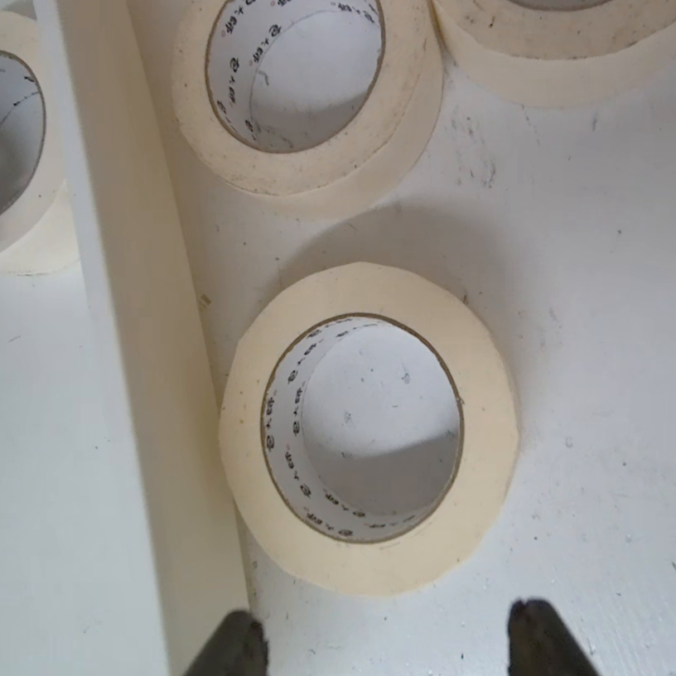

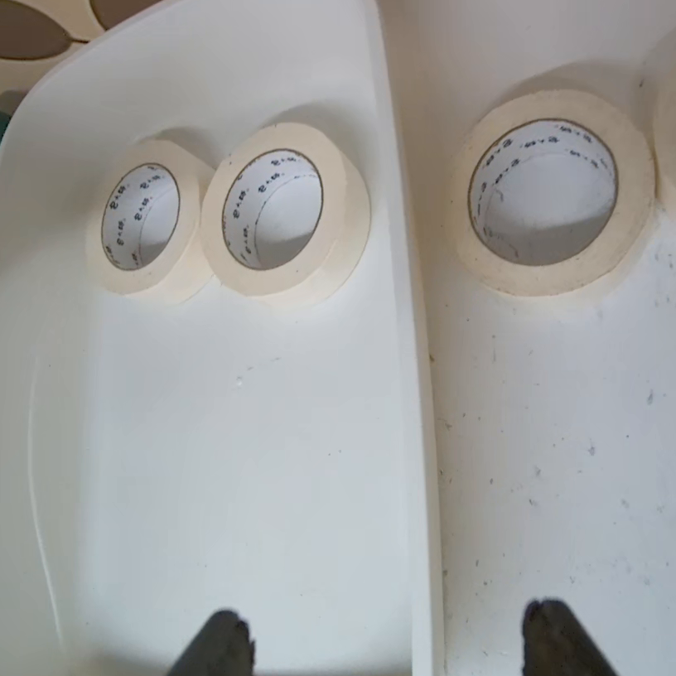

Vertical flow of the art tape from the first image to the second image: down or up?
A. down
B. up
B
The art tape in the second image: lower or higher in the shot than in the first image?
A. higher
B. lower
A
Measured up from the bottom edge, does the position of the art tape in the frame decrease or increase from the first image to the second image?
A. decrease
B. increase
B
